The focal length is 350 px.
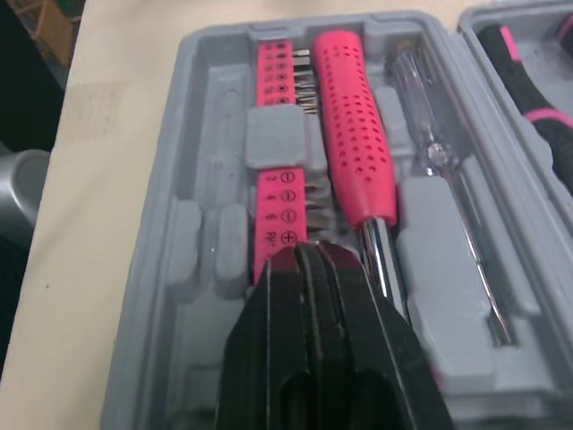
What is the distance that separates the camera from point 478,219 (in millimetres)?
107

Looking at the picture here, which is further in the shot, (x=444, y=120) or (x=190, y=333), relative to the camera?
(x=444, y=120)

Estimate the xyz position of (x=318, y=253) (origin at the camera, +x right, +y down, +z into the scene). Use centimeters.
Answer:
(0.7, 0.9, 8.9)

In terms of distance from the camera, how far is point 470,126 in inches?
4.87

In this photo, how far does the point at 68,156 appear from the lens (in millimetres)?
154

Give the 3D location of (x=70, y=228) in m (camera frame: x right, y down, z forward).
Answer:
(-0.082, 0.004, 0.133)

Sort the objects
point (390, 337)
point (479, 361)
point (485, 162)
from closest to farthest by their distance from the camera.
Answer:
point (390, 337) < point (479, 361) < point (485, 162)

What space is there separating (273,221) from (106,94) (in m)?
0.121

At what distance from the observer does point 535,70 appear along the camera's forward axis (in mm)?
153

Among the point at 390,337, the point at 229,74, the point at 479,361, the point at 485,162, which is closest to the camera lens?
the point at 390,337

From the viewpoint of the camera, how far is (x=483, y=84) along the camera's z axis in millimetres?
136

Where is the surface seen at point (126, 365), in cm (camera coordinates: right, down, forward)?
(-4.1, 3.8, 9.1)

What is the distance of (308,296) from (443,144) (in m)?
0.087

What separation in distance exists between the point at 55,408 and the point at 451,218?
0.412 ft

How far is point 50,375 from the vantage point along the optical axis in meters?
0.104

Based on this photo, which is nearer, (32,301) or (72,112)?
(32,301)

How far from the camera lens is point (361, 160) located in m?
0.118

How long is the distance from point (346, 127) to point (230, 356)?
0.092 meters

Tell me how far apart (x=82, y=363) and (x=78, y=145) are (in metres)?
0.096

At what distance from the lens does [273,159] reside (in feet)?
0.399

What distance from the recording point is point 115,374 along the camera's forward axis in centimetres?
9.0

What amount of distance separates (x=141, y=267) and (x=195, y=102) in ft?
0.248

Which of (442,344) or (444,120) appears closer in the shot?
(442,344)
